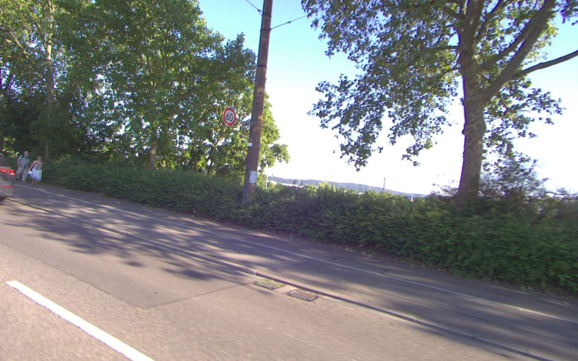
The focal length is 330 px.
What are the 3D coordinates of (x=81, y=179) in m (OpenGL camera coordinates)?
(-10.49, 0.04, -16.78)

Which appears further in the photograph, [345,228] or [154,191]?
[154,191]

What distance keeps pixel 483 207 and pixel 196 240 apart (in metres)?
7.45

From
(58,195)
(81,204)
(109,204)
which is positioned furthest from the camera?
(58,195)

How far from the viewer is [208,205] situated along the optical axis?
12.4 m

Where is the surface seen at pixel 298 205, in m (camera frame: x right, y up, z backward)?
(0.31, -0.81, -10.86)

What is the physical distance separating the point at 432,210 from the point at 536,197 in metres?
2.57

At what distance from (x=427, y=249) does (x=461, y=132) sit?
3.86 meters

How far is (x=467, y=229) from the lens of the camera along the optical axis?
8.17 meters

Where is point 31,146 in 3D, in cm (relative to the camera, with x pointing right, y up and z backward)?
(-1993, 255, -2588)

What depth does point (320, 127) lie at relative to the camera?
12727 millimetres

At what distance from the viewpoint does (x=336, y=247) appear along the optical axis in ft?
31.9

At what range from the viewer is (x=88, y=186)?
54.0 ft

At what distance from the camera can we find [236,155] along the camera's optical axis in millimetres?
27468

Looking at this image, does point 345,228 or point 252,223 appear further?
point 252,223

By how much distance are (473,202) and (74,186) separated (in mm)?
18074

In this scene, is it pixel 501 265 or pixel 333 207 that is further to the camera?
pixel 333 207

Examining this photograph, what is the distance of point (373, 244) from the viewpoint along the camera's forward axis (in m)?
9.51

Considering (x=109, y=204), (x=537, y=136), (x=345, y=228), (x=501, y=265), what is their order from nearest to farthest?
(x=501, y=265)
(x=345, y=228)
(x=537, y=136)
(x=109, y=204)

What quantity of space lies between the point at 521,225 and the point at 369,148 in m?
4.96

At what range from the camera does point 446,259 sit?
8231 mm

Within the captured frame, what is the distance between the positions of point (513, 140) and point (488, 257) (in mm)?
6591

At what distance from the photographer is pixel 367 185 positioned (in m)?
10.2
